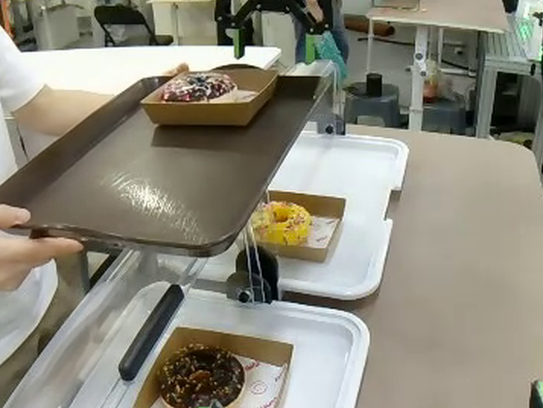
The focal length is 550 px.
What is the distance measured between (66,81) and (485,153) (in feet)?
4.125

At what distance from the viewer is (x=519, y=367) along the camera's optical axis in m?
0.573

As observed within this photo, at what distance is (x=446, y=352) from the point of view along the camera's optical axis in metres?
0.606

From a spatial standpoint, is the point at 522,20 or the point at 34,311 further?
the point at 522,20

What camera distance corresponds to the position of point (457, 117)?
8.966 feet

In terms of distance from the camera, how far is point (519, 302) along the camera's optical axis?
0.666 m

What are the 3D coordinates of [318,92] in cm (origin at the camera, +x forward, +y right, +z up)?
(70.6, 6.0, 14.6)

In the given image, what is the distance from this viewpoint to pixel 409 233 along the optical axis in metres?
0.811

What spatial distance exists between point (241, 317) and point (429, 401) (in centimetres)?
24.4

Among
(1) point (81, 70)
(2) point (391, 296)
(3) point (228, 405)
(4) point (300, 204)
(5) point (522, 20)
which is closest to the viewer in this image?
(3) point (228, 405)

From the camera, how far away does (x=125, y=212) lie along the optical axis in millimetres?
514

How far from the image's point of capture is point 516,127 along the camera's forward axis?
289.0 centimetres

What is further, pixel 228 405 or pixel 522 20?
pixel 522 20

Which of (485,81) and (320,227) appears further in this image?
(485,81)

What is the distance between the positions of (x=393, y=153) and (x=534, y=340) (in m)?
0.482

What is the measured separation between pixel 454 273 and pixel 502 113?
254.2 centimetres

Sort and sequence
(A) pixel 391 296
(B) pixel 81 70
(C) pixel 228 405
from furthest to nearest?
(B) pixel 81 70
(A) pixel 391 296
(C) pixel 228 405

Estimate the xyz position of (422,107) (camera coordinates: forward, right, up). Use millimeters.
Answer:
(2546, 712, 470)

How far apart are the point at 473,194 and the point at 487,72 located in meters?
1.611

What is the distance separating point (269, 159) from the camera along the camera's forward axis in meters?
0.571

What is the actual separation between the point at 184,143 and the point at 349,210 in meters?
0.328

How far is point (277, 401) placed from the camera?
21.54 inches

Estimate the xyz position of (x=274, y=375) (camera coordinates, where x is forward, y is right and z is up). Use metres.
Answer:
(0.581, 0.001, -0.186)
